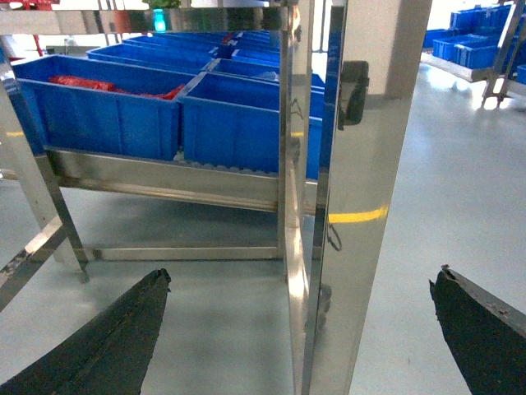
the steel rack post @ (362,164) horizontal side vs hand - right
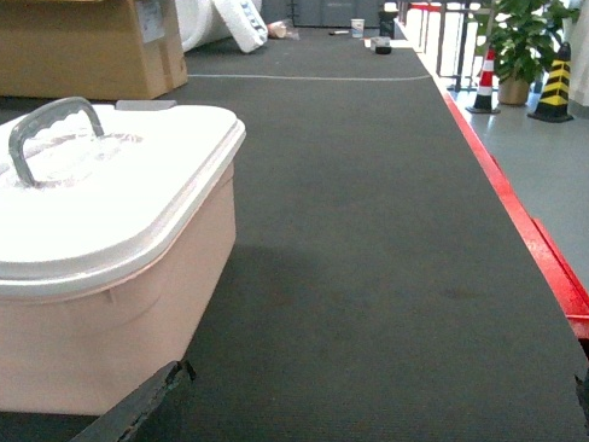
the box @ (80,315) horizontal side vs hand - left
